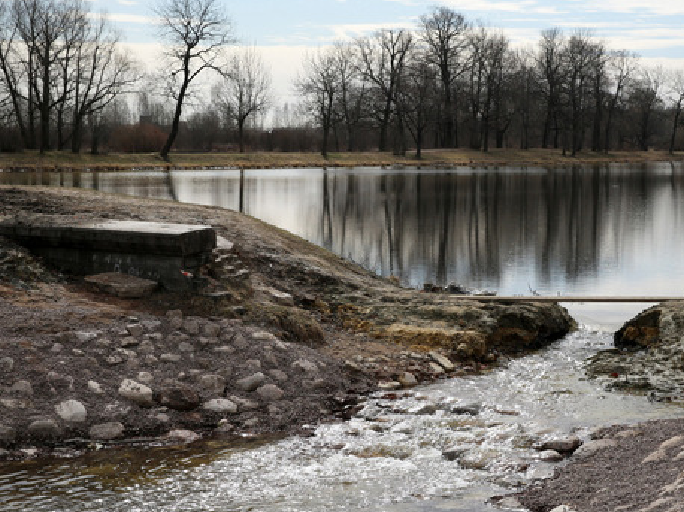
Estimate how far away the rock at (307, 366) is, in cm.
925.0
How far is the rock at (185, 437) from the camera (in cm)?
762.9
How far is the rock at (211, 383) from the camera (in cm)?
847.7
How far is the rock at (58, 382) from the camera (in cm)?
785.9
